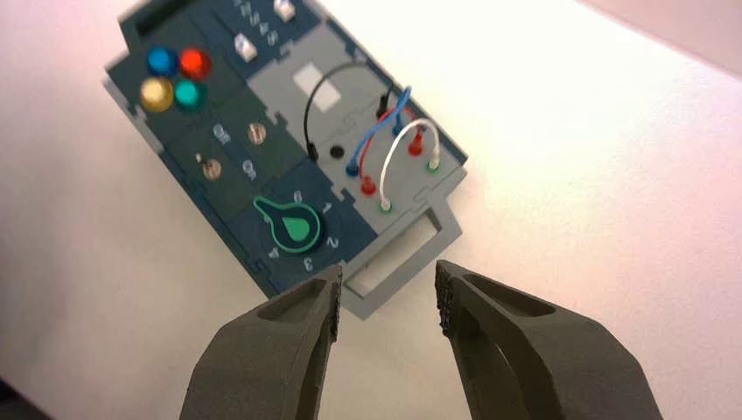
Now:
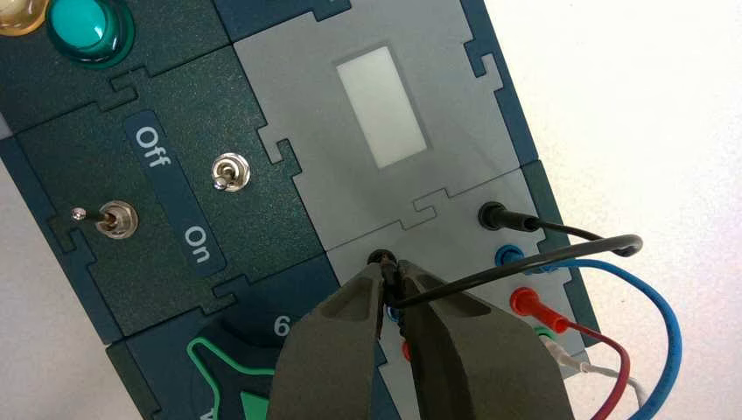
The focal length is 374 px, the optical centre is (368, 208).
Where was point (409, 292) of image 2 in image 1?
on the gripper
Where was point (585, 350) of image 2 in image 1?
[461, 166]
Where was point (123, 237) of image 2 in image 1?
[216, 177]
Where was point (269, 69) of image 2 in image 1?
[263, 87]
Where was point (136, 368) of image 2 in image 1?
[233, 238]
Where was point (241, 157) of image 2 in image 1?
[260, 123]
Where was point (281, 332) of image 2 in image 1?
[297, 199]
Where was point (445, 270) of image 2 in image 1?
[369, 147]
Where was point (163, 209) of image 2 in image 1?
[231, 159]
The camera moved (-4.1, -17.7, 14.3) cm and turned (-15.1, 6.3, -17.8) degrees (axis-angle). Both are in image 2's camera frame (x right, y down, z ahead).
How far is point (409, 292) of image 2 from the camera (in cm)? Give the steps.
Match in image 1: it moves with the camera, so can't triangulate
Estimated depth: about 11.1 cm
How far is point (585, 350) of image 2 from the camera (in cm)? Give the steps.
Match in image 1: (461, 166)
Lens distortion: small
Without the rotation = (461, 166) rotated by (15.1, -6.3, 17.8) degrees = (447, 91)
Shift in y = 91 - 350 = -259 px
Pixels from centre = 91 - 208 = -117 px
Depth = (focal length * move down - pixels from centre * move ahead) / shift = (374 * (-17.7) - (-117) * 14.3) / (-259) = (-6619.8 - (-1673.1)) / (-259) = -4946.7 / (-259) = 19.1 cm
